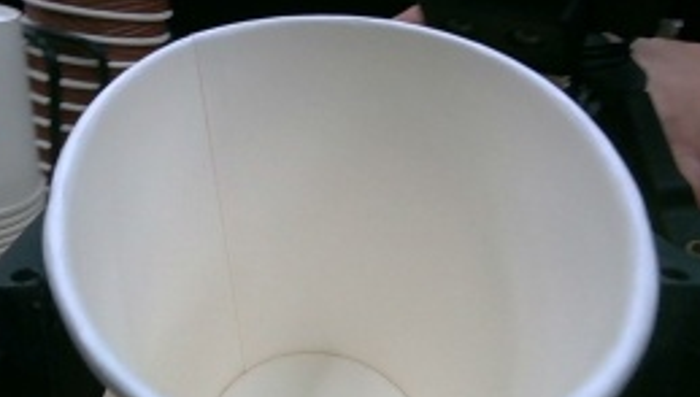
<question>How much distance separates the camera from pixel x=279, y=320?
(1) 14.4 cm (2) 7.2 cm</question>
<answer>(1) 14.4 cm</answer>
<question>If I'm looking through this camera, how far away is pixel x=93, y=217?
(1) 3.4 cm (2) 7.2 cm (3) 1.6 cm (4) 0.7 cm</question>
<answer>(2) 7.2 cm</answer>
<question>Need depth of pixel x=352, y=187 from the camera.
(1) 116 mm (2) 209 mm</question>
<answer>(1) 116 mm</answer>
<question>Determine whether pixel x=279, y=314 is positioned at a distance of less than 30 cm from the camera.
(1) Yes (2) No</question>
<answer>(1) Yes</answer>
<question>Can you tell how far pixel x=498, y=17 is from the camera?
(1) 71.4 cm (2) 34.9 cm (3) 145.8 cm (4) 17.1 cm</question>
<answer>(4) 17.1 cm</answer>
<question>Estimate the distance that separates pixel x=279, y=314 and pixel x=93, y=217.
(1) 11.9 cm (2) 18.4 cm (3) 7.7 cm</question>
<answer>(3) 7.7 cm</answer>
